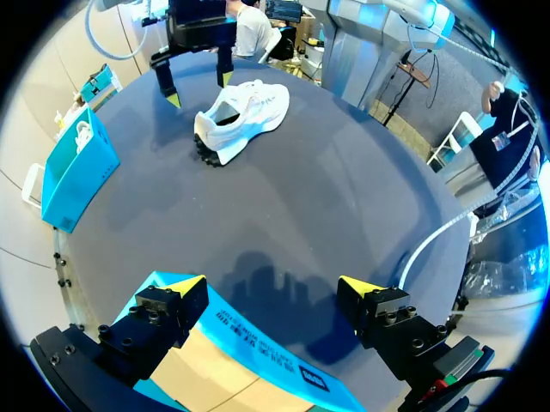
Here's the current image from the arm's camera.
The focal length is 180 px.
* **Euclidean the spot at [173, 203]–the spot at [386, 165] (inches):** 20.7
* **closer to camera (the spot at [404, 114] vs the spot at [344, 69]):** spot at [344, 69]
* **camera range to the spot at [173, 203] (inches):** 13.5
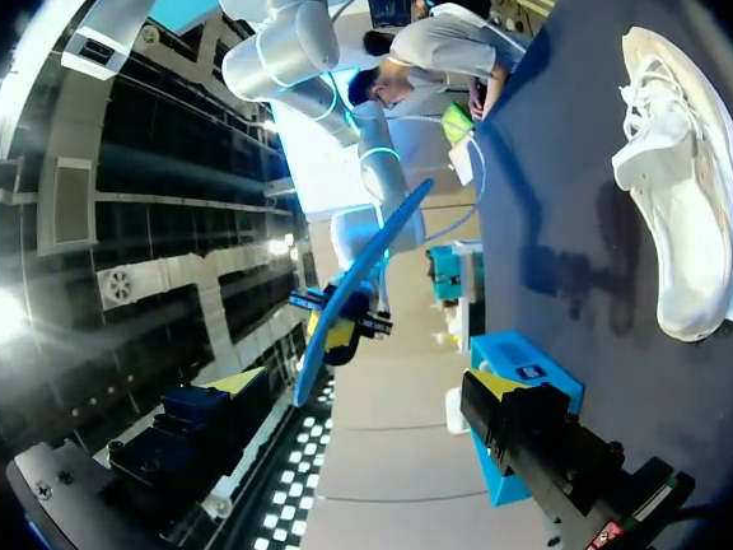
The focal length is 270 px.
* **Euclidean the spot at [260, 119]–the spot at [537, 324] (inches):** 278.8
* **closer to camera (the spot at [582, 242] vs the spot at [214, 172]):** spot at [582, 242]
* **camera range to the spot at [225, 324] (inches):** 191.8
